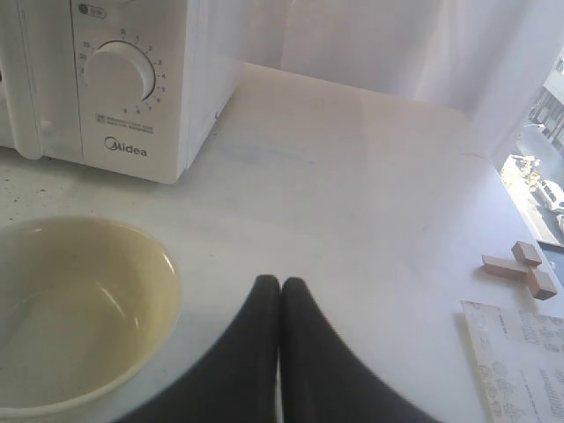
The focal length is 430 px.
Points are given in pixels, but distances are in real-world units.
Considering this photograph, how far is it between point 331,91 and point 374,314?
0.437m

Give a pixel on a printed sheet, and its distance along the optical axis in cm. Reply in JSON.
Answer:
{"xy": [520, 356], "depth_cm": 32.0}

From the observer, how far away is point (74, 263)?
28.5 cm

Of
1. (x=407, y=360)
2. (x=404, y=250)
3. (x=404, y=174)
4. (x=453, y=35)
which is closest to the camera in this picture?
(x=407, y=360)

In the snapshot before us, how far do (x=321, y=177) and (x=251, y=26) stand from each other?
1.291 ft

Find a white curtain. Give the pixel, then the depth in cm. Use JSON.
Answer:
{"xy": [389, 43], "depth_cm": 74.0}

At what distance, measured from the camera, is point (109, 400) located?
246 millimetres

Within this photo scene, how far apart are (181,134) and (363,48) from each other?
1.595 ft

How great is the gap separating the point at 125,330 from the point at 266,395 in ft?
0.775

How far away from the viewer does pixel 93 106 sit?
1.139 feet

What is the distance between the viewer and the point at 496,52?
709 mm

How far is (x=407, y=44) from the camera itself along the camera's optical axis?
73.6 cm

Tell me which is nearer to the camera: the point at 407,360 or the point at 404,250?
the point at 407,360

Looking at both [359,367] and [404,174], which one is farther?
[404,174]

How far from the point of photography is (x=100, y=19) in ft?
1.003

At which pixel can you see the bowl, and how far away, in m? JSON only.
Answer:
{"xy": [70, 309], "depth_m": 0.280}

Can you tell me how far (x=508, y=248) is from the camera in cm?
43.3

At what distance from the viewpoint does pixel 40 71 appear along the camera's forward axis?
325mm

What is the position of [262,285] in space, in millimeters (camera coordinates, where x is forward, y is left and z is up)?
(108, 5, -23)

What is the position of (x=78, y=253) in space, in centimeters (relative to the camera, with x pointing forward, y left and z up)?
(28.2, 13.0, -3.9)
